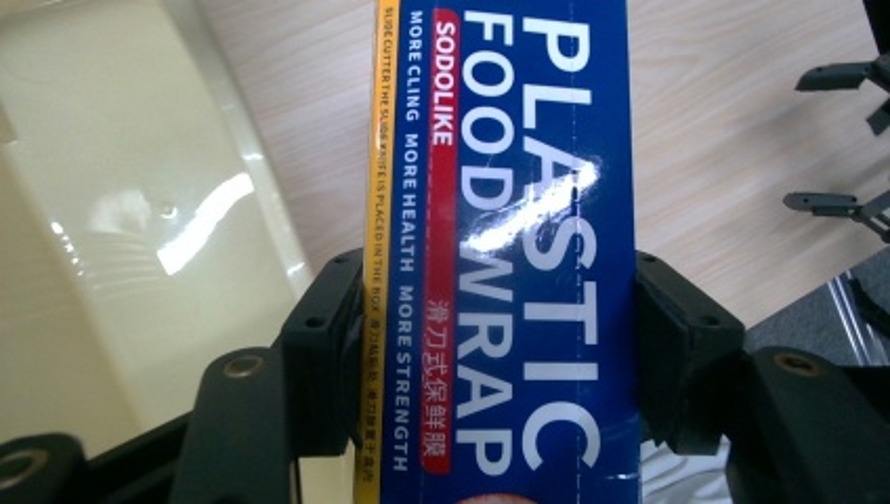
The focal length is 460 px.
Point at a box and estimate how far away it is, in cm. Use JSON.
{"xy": [502, 414], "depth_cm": 8.4}
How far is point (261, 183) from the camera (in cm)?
30.8
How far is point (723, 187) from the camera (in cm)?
39.5
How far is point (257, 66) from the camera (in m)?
0.306
